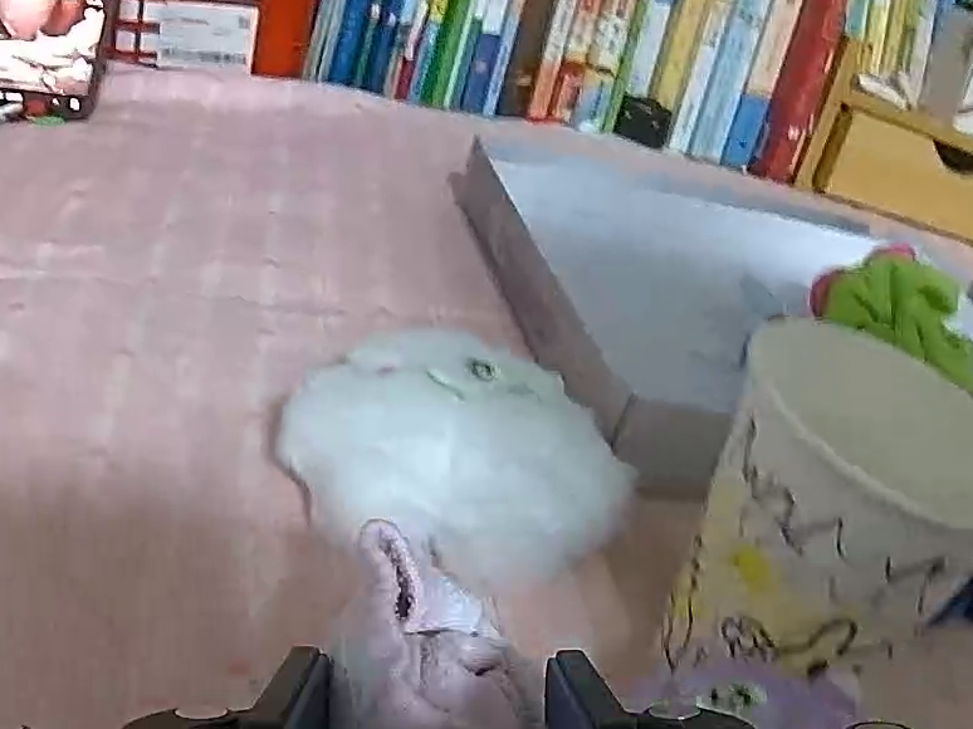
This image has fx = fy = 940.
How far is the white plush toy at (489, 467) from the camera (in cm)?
25.2
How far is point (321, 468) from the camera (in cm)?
24.6
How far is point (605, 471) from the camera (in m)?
0.24
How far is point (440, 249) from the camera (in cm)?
40.0
